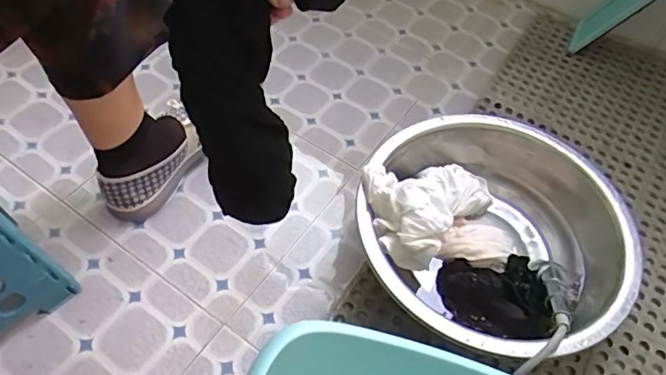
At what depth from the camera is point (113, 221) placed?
69.5cm

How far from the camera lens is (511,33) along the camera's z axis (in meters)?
1.030

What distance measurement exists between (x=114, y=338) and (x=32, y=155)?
335 millimetres

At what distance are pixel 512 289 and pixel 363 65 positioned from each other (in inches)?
19.79

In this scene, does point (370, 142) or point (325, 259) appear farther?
point (370, 142)

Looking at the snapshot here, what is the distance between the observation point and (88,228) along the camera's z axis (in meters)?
0.685

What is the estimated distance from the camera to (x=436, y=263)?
0.675 m

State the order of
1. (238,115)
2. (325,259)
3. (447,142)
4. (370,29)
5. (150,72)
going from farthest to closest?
(370,29) → (150,72) → (447,142) → (325,259) → (238,115)

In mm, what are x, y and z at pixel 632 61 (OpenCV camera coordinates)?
(546, -231, 943)

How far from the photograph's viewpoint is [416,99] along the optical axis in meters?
0.882

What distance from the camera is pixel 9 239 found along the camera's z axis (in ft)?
1.724

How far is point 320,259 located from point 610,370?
1.211 feet

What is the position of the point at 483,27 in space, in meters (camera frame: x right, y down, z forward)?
(0.305, -0.327, 1.044)

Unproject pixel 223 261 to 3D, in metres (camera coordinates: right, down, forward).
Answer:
(-0.145, 0.098, 0.669)

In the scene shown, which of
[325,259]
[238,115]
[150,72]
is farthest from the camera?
[150,72]

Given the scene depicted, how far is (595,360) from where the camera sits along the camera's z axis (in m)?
0.613

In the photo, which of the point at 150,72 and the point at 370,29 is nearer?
the point at 150,72

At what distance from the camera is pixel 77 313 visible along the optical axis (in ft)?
2.003

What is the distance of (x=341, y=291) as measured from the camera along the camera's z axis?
2.161ft

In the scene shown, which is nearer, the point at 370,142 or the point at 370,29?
the point at 370,142

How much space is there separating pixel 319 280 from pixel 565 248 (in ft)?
1.048

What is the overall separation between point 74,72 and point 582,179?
61.4 cm

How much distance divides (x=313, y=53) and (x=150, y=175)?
0.424m
